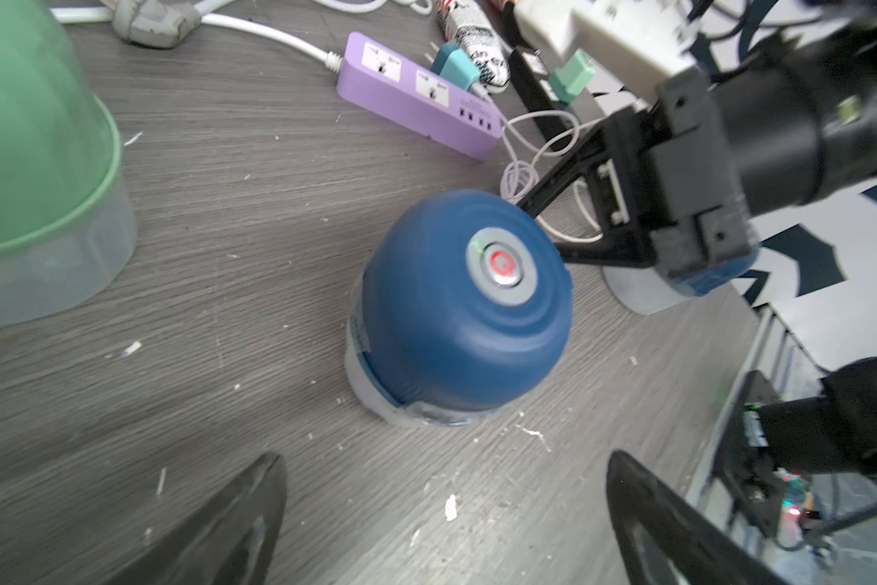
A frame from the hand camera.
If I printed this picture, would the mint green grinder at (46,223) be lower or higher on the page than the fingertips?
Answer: Higher
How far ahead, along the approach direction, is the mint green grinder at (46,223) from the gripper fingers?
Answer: 4.2 centimetres
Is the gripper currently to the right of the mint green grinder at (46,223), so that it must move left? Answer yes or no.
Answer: Yes
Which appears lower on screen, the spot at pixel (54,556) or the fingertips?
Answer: The spot at pixel (54,556)
